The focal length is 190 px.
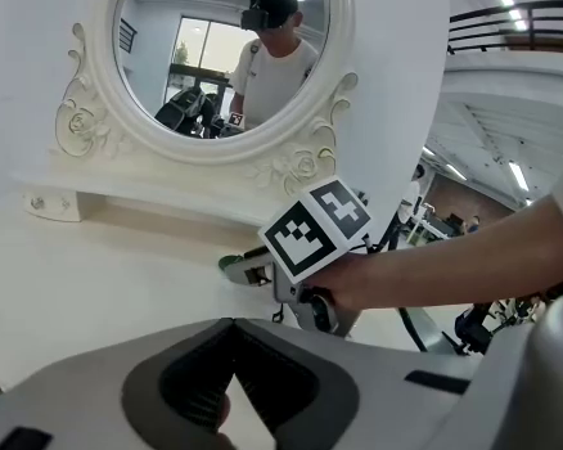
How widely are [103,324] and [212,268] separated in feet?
0.619

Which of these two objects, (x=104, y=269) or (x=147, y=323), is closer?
(x=147, y=323)

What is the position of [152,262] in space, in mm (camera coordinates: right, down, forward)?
(-204, 62, 261)

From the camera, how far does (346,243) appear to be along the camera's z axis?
0.516 feet

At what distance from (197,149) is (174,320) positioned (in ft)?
1.023

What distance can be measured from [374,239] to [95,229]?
76.4cm

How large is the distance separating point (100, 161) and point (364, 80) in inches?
24.97

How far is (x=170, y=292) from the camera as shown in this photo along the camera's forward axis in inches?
9.11

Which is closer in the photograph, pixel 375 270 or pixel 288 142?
pixel 375 270

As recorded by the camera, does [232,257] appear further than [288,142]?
No

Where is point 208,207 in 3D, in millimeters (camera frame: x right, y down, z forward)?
(-120, -30, 307)

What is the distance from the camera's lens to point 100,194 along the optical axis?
12.19 inches

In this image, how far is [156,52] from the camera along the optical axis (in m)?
1.842

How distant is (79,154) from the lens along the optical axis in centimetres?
26.7

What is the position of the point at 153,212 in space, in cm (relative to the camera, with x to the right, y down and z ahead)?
(-29.5, -3.0, 38.6)

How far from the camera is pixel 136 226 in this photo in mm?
320

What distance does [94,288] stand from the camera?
0.569ft

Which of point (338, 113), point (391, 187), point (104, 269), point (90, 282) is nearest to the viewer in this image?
point (90, 282)

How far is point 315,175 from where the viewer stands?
439mm

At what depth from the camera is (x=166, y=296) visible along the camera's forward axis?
224 mm

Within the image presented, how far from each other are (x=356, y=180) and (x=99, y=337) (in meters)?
0.592

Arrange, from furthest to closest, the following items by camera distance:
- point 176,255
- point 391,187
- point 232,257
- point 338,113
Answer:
1. point 391,187
2. point 338,113
3. point 232,257
4. point 176,255

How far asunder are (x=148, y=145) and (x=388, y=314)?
0.606 metres
